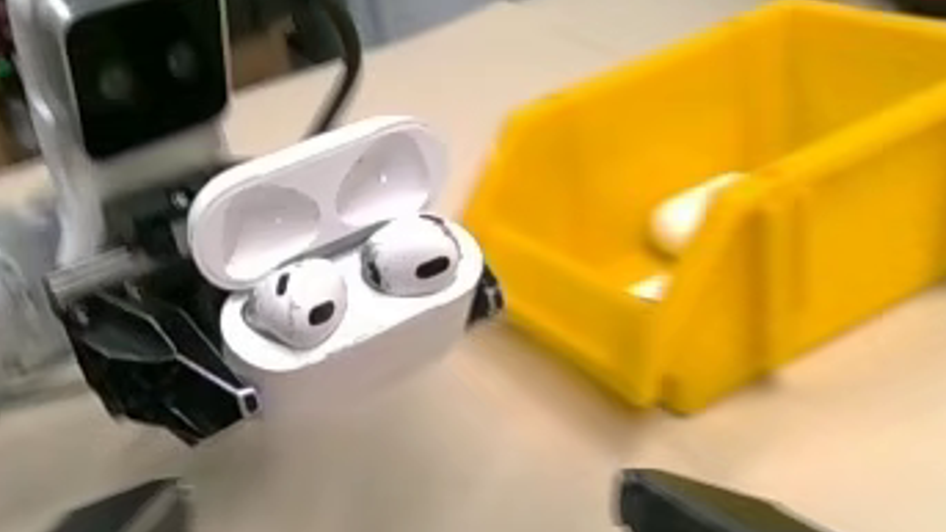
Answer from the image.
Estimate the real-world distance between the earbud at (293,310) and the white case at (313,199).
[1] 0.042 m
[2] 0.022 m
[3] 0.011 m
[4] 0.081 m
[2] 0.022 m
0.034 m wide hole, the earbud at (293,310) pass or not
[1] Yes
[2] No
[1] Yes
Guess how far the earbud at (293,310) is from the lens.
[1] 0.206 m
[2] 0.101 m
[1] 0.206 m
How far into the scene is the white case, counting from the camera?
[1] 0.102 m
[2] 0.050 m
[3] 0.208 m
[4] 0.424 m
[3] 0.208 m
